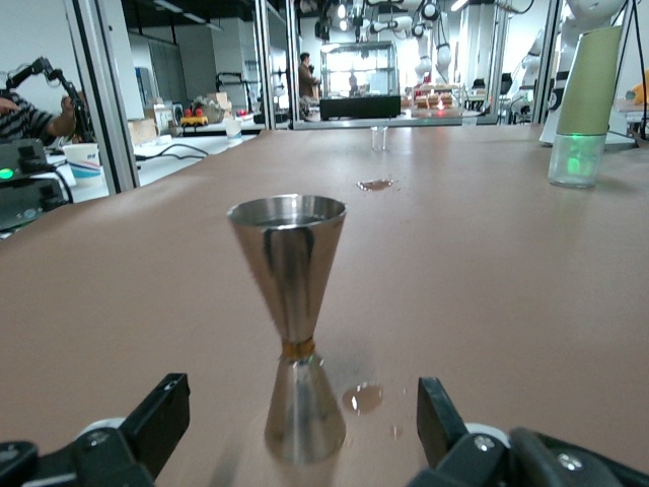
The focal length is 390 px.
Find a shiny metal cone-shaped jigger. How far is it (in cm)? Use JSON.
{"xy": [289, 232], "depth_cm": 13.7}
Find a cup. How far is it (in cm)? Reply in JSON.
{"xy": [82, 156], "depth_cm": 84.6}
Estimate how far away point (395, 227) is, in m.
0.495
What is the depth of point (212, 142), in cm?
154.6
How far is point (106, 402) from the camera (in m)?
0.226
